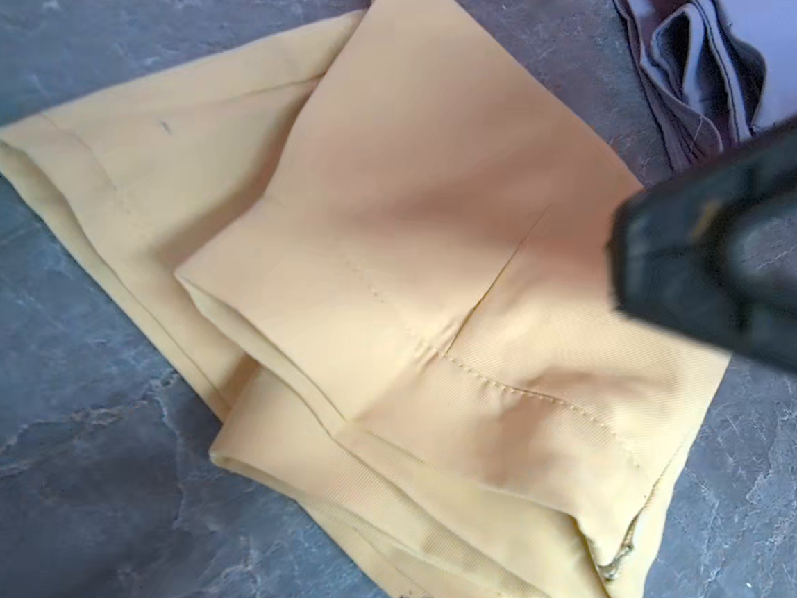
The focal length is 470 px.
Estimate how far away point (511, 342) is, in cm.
17.0
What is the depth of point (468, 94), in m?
0.204
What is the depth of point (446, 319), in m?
0.169
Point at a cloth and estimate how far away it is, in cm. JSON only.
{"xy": [336, 203], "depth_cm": 16.2}
